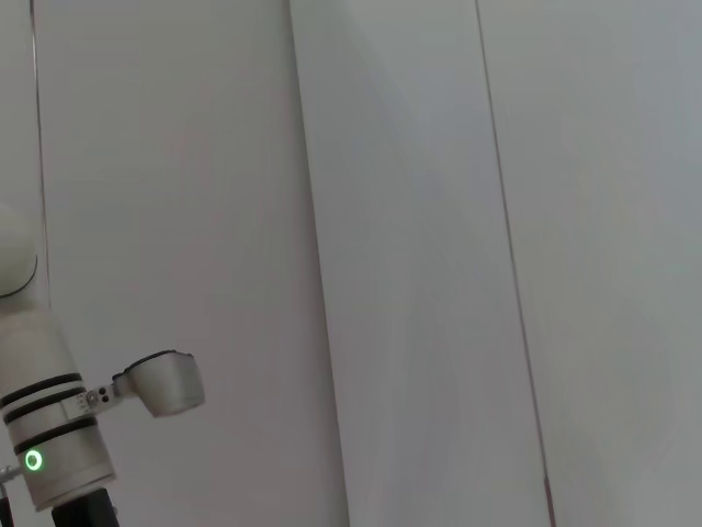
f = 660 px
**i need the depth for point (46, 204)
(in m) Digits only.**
0.864

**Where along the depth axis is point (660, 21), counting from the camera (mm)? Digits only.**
461

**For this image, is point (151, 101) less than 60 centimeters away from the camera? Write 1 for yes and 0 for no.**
0

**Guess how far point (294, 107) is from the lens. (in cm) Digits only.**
97.7

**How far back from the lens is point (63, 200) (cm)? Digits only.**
87.3

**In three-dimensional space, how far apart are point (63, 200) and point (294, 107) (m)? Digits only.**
0.342

